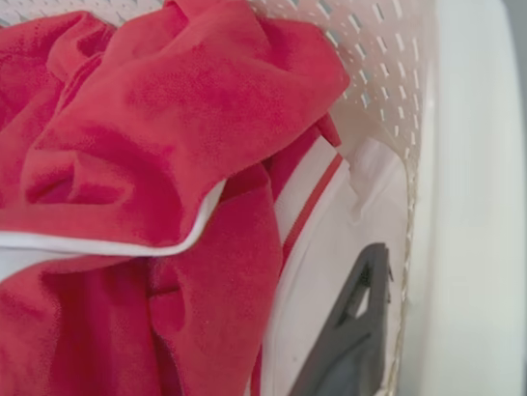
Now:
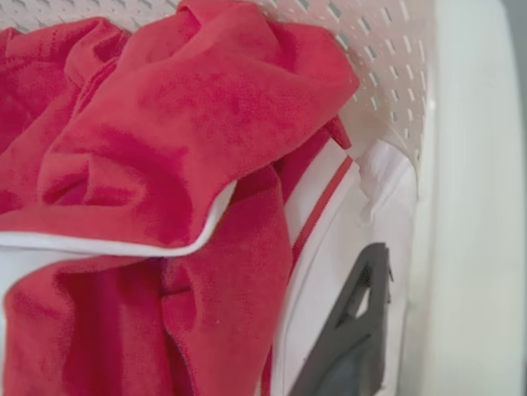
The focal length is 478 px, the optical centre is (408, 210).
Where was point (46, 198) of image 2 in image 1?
[30, 196]
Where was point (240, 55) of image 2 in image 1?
[230, 51]
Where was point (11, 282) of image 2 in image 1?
out of view
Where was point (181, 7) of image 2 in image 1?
[168, 1]
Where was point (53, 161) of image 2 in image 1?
[36, 158]
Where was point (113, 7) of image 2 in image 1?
[97, 1]
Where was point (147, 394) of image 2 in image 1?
[135, 395]
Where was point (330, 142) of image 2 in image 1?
[320, 140]
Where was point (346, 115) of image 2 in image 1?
[336, 112]
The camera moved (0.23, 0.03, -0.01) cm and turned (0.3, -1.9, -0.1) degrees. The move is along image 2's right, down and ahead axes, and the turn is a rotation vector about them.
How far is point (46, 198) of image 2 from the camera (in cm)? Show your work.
Same point in image 1: (30, 196)
Lens distortion: too large to triangulate
Depth ~ 13.7 cm
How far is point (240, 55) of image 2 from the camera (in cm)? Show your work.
Same point in image 1: (230, 51)
Lens distortion: small
With the camera's turn undone = (230, 51) rotated by (-0.3, 1.9, 0.1) degrees = (248, 55)
Disparity in x = 248 - 240 = 8 px, too small to triangulate
Depth ~ 13.9 cm
